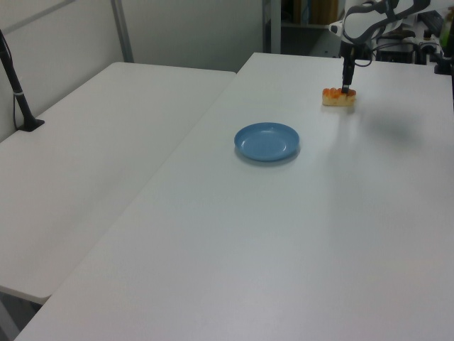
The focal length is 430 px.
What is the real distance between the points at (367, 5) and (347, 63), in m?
0.228
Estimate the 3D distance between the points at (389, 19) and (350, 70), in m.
0.268
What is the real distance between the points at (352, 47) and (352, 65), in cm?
5.4
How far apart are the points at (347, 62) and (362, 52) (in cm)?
5.2
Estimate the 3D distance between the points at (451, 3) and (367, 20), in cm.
20.1
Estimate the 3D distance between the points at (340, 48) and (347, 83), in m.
0.112
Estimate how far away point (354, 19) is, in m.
1.165
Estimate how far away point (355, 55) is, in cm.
135.3
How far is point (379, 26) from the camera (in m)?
1.129
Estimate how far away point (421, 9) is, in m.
1.042
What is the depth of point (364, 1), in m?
1.233
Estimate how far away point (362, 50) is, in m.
1.354
